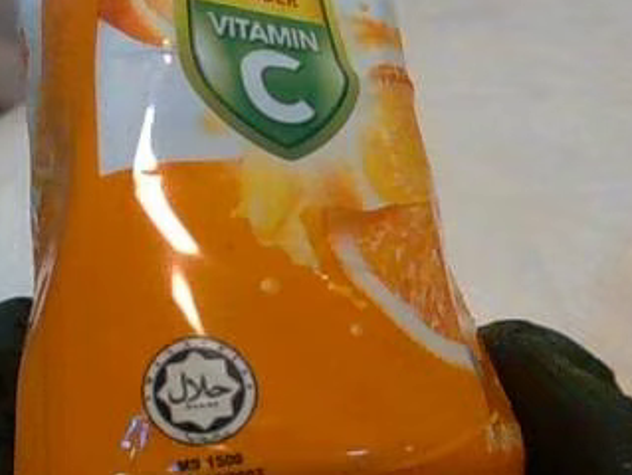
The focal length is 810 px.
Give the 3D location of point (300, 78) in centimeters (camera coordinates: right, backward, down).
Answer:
(-0.2, -8.3, -1.6)

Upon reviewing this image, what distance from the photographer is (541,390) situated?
0.08 metres

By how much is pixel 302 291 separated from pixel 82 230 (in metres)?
0.02

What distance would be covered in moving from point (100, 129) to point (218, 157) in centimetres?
1.2

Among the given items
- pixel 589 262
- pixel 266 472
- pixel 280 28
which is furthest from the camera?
pixel 589 262

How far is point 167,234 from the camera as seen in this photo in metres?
0.07

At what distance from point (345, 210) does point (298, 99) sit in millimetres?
13

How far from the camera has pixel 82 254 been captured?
69mm

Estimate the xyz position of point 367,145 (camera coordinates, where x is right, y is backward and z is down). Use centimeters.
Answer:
(0.5, -8.5, -0.9)

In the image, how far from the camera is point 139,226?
0.07 meters

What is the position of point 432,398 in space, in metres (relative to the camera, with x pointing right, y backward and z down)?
(0.010, -0.072, 0.014)

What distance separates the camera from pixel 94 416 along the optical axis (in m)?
0.06

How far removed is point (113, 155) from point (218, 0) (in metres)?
0.02

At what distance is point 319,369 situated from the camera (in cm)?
6.8

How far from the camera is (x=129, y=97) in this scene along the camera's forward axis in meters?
0.07

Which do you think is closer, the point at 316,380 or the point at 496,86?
the point at 316,380

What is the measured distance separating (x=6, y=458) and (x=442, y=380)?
0.129 ft

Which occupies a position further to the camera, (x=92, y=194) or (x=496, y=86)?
(x=496, y=86)

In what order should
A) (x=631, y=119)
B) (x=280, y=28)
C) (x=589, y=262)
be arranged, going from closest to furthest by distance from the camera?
(x=280, y=28), (x=589, y=262), (x=631, y=119)

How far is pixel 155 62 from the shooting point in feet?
0.25

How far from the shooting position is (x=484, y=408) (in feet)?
0.25
